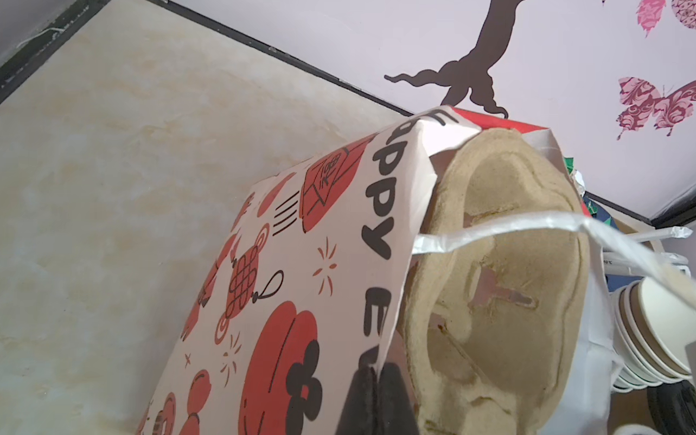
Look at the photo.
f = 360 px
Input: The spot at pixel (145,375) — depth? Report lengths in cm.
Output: 33.4 cm
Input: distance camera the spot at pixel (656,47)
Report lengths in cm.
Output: 54.3 cm
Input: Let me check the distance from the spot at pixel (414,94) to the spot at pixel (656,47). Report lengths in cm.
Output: 39.9 cm
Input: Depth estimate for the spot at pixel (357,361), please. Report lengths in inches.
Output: 3.8 in
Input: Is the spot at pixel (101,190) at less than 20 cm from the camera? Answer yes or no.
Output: no
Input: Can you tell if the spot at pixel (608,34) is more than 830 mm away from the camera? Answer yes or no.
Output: no
